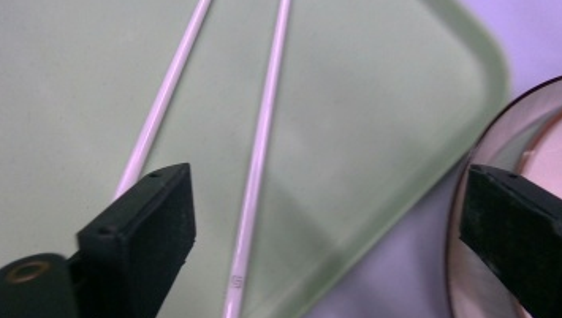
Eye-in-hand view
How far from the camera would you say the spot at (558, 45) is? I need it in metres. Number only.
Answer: 0.187
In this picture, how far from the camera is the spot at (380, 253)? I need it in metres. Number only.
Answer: 0.163
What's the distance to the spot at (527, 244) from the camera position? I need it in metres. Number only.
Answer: 0.069
